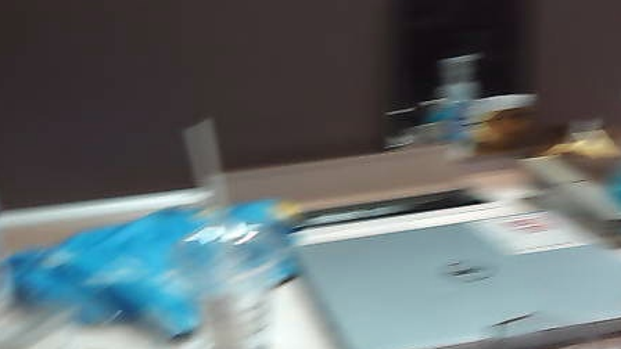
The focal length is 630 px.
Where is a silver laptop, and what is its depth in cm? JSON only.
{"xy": [417, 297], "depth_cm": 59.1}
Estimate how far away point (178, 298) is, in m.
0.613
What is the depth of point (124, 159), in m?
0.832
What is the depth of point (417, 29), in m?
0.819
